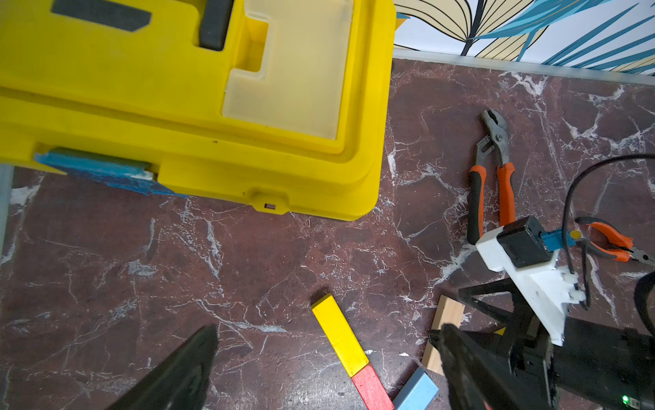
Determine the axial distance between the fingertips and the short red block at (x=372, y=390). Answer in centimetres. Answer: Something like 9.2 centimetres.
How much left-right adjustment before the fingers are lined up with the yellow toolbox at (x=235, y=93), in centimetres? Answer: Looks like 5.4 centimetres to the left.
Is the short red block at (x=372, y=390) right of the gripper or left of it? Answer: That's right.
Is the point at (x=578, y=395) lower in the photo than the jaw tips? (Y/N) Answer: Y.
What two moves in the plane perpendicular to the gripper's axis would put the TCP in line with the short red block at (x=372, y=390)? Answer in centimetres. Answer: Shift 5.5 centimetres to the right and 23.0 centimetres down.
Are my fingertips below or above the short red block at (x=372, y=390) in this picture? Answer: In the picture, the fingertips are above the short red block at (x=372, y=390).
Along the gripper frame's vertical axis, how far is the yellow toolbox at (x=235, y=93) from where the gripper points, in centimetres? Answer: For the arm to point straight at the yellow toolbox at (x=235, y=93), its up/down shift in the gripper frame is 8.2 centimetres up.
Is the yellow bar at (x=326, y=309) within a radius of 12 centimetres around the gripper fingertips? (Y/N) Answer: N
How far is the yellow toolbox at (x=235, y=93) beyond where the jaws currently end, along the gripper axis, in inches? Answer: 3.4 inches forward.
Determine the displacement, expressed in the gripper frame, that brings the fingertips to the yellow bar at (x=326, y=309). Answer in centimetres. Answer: The hand-frame displacement from the fingertips to the yellow bar at (x=326, y=309) is 0.1 centimetres to the left, 15.0 centimetres down and 13.7 centimetres forward.
